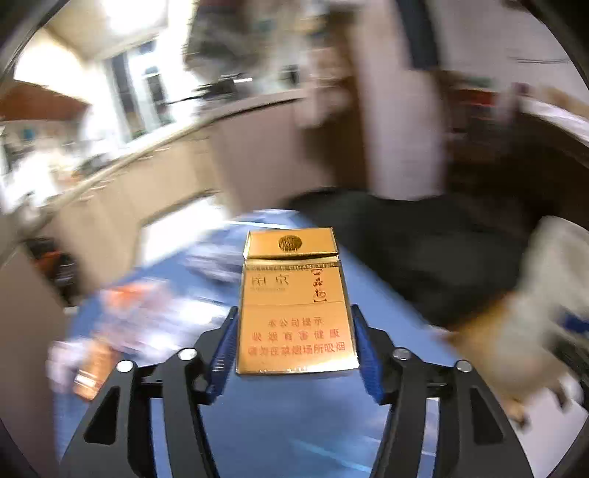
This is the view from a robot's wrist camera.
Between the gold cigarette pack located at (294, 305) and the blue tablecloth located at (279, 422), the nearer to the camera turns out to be the gold cigarette pack.
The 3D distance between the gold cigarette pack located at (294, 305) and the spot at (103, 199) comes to sixty-nine inches.
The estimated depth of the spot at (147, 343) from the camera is eight inches.
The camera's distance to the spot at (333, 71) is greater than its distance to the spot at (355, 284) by sixteen inches.
